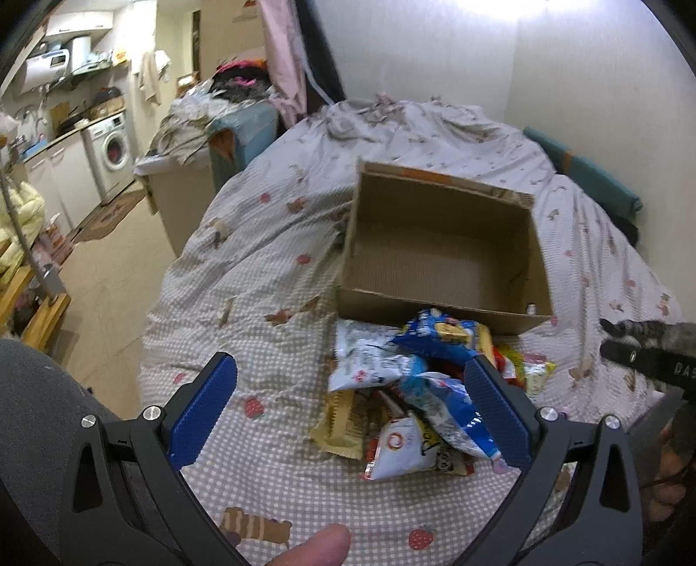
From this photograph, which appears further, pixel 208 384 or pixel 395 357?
pixel 395 357

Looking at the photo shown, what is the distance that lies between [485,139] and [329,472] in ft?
4.734

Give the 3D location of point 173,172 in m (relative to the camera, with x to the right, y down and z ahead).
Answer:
(-0.560, -0.340, 0.668)

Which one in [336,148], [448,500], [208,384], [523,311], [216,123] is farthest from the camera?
[336,148]

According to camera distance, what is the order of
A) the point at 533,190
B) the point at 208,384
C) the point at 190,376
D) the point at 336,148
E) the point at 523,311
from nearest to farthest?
the point at 208,384, the point at 190,376, the point at 523,311, the point at 533,190, the point at 336,148

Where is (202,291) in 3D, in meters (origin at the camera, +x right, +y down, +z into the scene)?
(-0.223, 0.019, 0.362)

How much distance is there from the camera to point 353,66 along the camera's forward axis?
1274 mm

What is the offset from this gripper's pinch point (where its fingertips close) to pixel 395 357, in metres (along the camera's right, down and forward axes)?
(0.041, 0.036, 0.103)

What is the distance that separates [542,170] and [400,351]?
1100mm

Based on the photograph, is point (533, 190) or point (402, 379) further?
point (533, 190)

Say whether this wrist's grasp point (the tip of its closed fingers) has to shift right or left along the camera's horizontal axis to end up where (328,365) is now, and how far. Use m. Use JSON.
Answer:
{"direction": "left", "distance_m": 0.024}

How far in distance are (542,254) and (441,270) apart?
165 mm

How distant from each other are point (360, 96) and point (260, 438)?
1767 mm

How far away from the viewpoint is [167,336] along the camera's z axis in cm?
29.6

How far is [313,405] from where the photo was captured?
10.19 inches

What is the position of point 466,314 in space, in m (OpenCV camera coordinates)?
(0.132, 0.040, 0.282)

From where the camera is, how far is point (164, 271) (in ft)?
3.795

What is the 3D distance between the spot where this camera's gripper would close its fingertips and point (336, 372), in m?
0.123

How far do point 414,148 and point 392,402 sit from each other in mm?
973

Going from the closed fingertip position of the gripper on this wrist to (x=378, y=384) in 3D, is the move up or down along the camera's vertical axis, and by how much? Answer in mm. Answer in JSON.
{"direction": "down", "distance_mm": 57}

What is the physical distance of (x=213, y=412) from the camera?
0.081m

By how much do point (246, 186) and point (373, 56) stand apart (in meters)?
1.447

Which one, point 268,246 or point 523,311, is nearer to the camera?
point 523,311

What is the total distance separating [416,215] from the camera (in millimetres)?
419

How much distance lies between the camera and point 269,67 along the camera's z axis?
2.577ft

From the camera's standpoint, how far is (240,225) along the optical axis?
458mm

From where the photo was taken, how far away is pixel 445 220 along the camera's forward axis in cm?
41.5
